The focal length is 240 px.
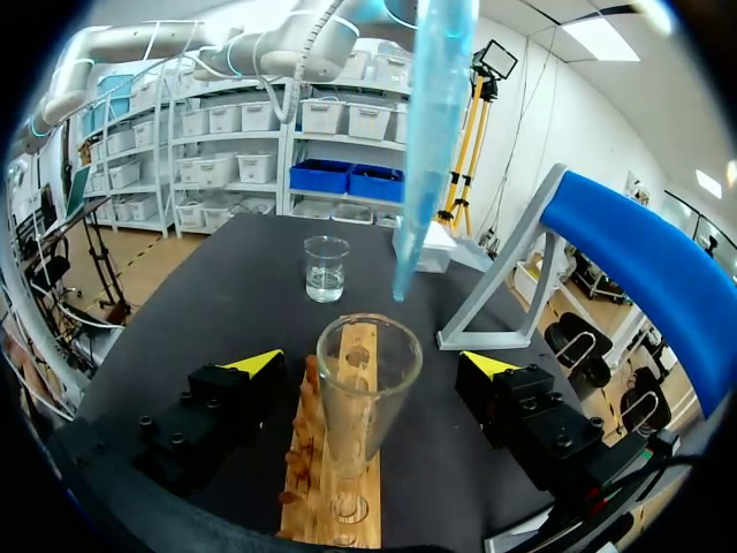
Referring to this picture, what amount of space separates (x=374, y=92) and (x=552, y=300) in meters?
2.48

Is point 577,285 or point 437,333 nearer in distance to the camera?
point 437,333

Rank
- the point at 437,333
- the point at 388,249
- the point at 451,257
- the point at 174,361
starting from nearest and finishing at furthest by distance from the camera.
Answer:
the point at 174,361 → the point at 437,333 → the point at 451,257 → the point at 388,249

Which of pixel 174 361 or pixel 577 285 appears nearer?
pixel 174 361

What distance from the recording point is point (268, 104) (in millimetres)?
1328

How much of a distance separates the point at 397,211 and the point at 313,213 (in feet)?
2.54

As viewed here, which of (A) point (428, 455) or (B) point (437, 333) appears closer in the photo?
(A) point (428, 455)

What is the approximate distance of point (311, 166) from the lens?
1.96 m

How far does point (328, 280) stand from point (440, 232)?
28.4cm

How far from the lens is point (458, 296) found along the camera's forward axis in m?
0.43

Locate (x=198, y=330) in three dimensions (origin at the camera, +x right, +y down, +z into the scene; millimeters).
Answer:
(-238, 83, 261)

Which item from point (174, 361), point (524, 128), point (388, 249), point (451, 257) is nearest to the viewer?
point (174, 361)

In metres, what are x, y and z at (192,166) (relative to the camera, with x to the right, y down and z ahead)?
(-1.516, -0.864, 1.485)

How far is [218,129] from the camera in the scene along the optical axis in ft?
4.63

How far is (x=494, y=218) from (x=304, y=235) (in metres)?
2.34

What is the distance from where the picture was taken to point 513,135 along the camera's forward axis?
185.2 cm

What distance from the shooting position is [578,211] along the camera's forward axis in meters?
0.16

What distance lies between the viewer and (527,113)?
1.72 m

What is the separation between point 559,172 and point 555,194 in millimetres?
25

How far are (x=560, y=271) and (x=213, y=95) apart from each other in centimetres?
387.1

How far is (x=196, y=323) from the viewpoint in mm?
270

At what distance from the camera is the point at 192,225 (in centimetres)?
174.4

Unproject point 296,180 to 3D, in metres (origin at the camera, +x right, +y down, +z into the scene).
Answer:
(-0.546, -0.633, 1.586)
